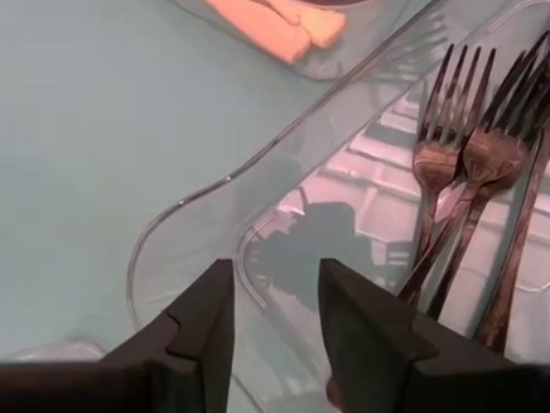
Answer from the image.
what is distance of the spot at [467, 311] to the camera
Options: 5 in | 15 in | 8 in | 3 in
8 in

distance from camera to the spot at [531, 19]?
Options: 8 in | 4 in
8 in

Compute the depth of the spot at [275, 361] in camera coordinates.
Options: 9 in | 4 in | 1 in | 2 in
9 in

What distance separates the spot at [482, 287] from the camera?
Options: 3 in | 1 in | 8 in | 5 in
8 in

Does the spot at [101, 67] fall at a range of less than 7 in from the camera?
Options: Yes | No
No

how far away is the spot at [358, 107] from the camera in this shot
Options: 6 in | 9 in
9 in

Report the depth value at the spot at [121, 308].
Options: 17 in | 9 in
9 in

